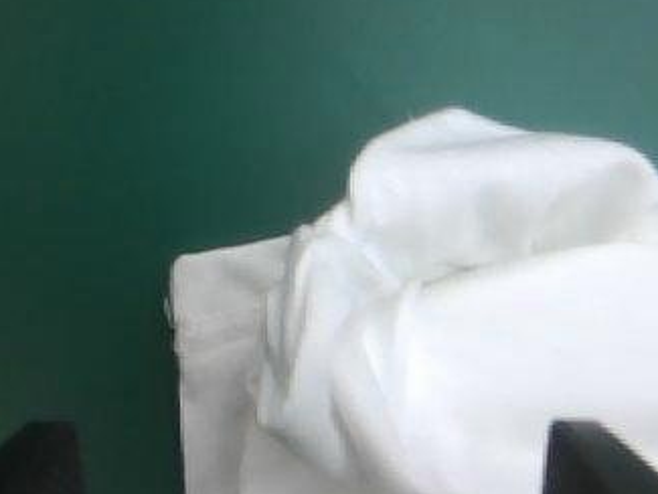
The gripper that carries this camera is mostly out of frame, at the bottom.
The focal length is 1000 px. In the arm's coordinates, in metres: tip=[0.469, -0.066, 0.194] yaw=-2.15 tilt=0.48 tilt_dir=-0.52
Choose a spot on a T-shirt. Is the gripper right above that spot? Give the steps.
T-shirt: at (521, 318)
Spot straight below the gripper: (334, 419)
Error right in the picture: about 0.045 m
Error up in the picture: about 0.022 m
Picture right, in the arm's axes = (cos(yaw), sin(yaw)) = (cos(-2.15), sin(-2.15)) = (-0.547, -0.837)
Picture up, in the arm's axes = (-sin(yaw), cos(yaw)) = (0.837, -0.547)
Move = error right * picture right + error up * picture up = 0.045 * (-0.547, -0.837) + 0.022 * (0.837, -0.547) = (-0.006, -0.050) m
Target = tip + move = (0.469, -0.066) + (-0.006, -0.050) = (0.463, -0.116) m
Distance to move = sqrt((-0.006)^2 + (-0.050)^2) = 0.050 m
Lined up (within 0.02 m)? 0.050 >= 0.02, so no
